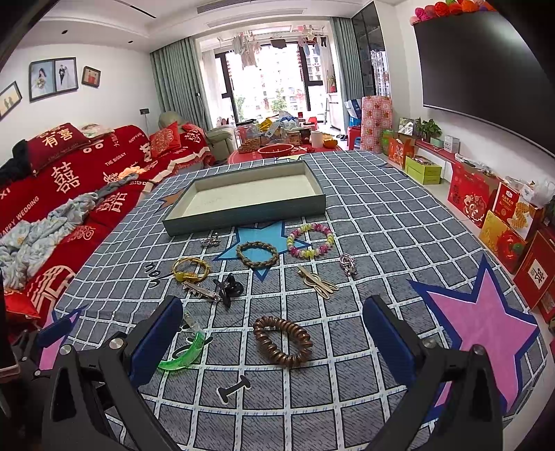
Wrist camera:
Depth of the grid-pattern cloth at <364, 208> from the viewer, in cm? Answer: 34.9 cm
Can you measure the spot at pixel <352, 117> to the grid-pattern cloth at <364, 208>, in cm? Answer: 323.7 cm
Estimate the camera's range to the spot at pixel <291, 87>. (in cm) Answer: 393.3 cm
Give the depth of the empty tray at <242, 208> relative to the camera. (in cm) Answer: 34.0 cm
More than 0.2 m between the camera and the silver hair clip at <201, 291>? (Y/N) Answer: Y
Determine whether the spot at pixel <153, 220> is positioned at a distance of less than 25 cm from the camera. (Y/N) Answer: N
